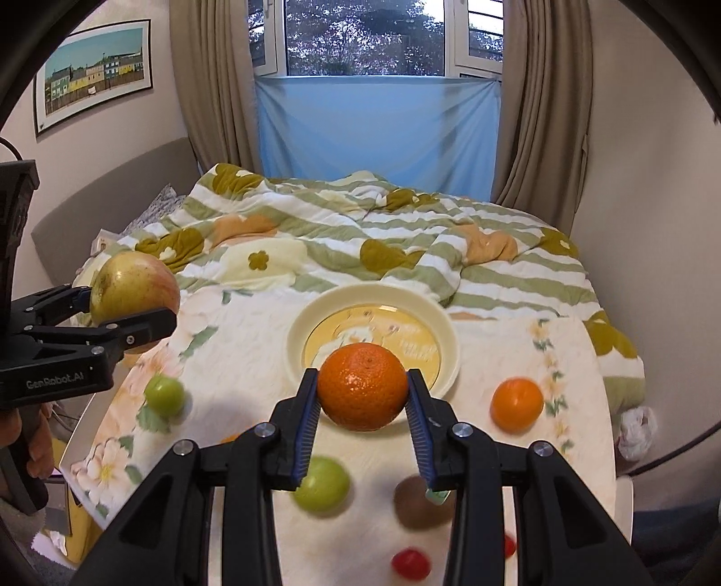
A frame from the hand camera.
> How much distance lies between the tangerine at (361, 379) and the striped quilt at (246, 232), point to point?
919 millimetres
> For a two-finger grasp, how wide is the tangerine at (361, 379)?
36 millimetres
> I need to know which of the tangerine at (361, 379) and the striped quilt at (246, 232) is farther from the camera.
the striped quilt
